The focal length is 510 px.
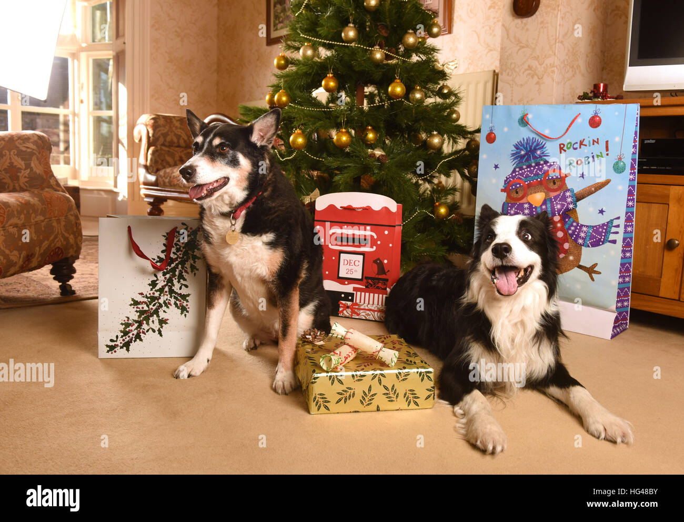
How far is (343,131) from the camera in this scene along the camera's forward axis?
2.73 m

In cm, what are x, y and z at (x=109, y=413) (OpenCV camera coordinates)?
(-72, 47, 157)

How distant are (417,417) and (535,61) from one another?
262cm

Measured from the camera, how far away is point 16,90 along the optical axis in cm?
61

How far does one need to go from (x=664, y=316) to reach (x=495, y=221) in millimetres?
1901

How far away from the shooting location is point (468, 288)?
1809 mm

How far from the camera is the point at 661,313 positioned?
8.74 ft

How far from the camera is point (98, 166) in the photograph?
678cm

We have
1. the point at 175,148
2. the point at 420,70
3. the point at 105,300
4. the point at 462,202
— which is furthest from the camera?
the point at 175,148

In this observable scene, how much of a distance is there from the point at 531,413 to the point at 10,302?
261cm

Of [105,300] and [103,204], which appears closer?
[105,300]

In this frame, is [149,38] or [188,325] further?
[149,38]

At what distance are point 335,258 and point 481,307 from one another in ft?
3.65

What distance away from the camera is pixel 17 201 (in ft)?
8.19

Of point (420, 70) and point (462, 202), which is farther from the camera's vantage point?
point (462, 202)

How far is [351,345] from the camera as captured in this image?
177cm

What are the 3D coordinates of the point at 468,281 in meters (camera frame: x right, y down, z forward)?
(0.45, 0.07, 1.81)

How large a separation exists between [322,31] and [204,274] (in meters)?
1.55

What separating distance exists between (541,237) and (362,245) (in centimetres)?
112

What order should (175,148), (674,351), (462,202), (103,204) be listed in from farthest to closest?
(103,204) > (175,148) > (462,202) > (674,351)

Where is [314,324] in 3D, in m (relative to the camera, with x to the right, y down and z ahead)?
(-0.11, 0.25, 2.02)

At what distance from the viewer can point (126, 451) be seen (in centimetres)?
135

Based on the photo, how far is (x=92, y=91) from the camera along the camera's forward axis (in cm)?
666
